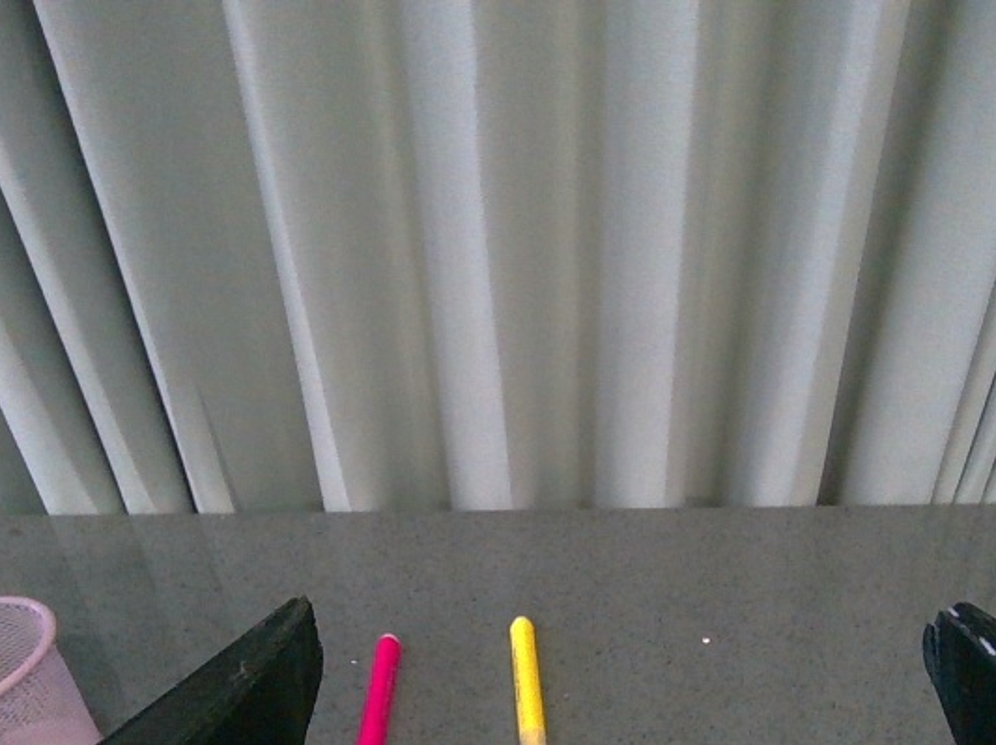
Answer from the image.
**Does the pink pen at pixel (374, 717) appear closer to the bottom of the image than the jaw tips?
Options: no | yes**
yes

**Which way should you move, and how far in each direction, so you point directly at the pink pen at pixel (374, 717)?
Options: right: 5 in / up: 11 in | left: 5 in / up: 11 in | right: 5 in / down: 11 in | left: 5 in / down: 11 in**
left: 5 in / down: 11 in

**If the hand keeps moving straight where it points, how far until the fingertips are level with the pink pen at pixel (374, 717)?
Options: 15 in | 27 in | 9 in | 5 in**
9 in

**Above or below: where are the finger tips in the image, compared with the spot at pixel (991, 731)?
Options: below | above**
above

